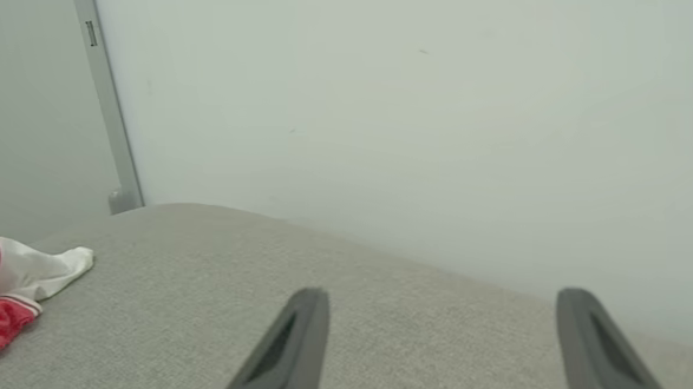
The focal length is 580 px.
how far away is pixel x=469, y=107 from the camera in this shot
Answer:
roughly 605 mm
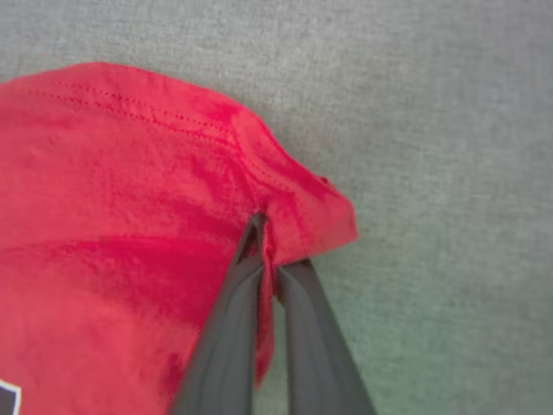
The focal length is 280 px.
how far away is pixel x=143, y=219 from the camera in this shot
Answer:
roughly 107 mm
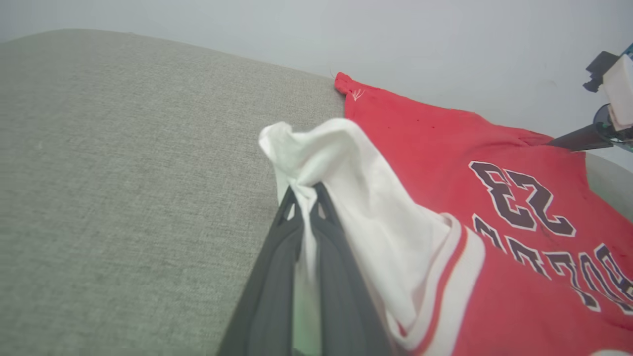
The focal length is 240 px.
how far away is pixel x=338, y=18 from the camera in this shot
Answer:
roughly 448 mm
